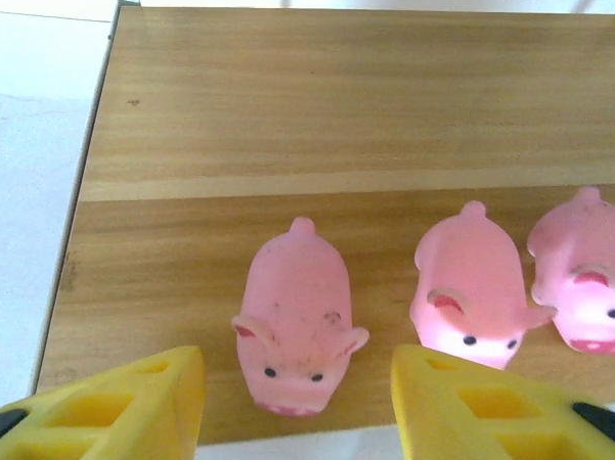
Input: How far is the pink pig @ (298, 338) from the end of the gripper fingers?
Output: I'd put it at 6mm.
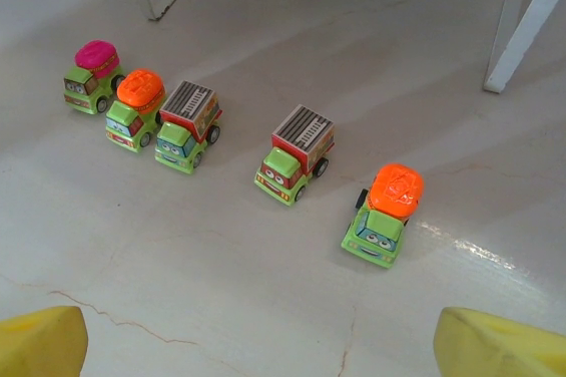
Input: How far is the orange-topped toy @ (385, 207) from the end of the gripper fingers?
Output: I'd put it at 131mm.
